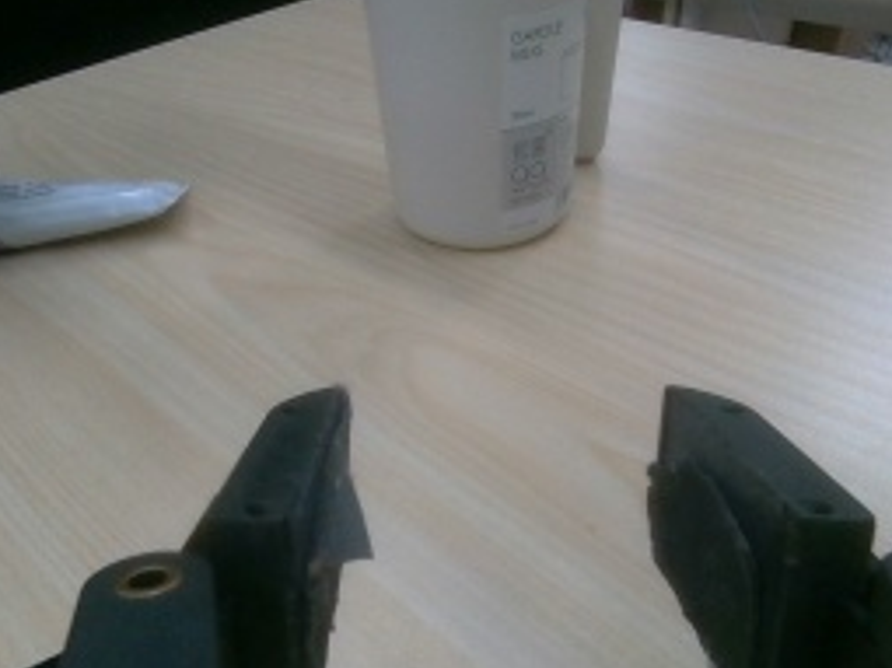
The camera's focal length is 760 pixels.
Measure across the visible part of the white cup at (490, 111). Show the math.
True size ≈ 6.6 cm
Opposite edges: (383, 111), (578, 111)
Size in pixels = 578 - 383 = 195 px
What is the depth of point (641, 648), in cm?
15.9
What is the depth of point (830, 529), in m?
0.07
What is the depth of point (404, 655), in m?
0.16
